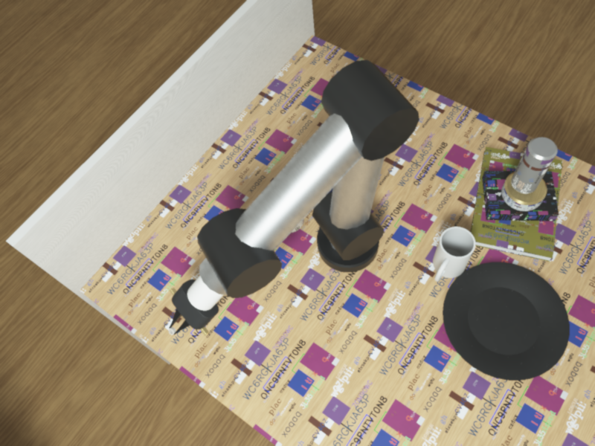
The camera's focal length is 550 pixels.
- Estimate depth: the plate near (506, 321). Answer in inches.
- 43.5 inches or so.
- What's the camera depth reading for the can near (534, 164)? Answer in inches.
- It's roughly 41.2 inches from the lens.
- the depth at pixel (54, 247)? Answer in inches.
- Close to 42.8 inches.
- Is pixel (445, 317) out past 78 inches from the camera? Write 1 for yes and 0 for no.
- 0
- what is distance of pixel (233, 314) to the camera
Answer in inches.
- 45.9 inches.
